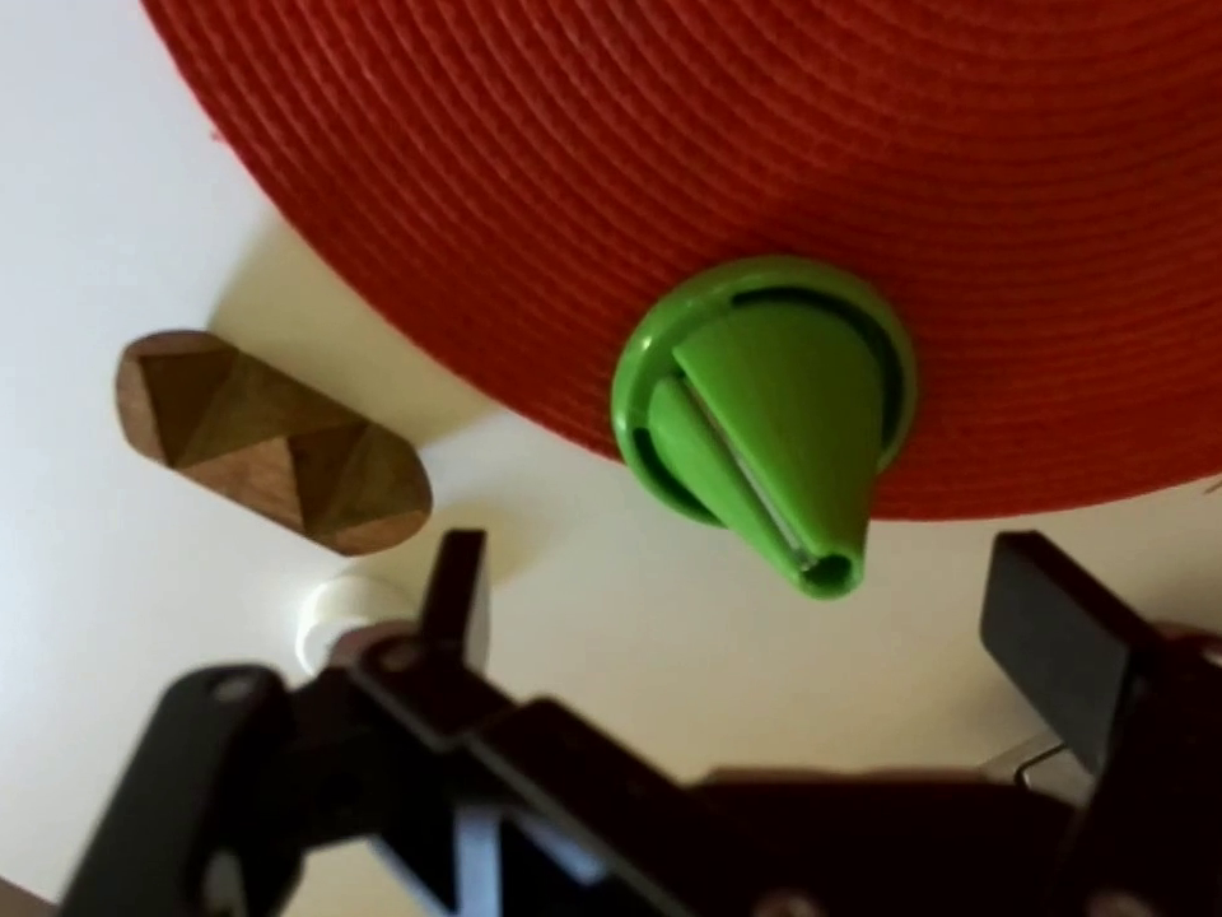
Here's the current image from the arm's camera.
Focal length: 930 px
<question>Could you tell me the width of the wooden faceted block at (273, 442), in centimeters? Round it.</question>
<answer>3 cm</answer>
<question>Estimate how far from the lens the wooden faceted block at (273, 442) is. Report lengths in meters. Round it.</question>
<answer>0.21 m</answer>
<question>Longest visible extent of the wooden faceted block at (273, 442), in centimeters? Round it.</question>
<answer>7 cm</answer>
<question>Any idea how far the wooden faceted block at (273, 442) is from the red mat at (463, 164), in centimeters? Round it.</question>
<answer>7 cm</answer>
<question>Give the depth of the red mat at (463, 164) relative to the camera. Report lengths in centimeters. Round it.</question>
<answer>20 cm</answer>
